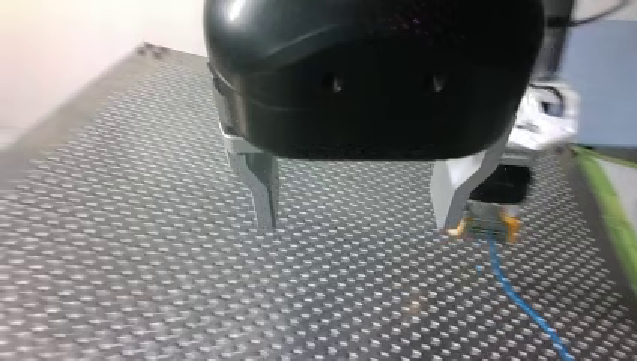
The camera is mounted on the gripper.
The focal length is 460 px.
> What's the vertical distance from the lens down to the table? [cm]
36.9
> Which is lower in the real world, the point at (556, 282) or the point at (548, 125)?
point at (556, 282)
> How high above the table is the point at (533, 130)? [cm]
22.3
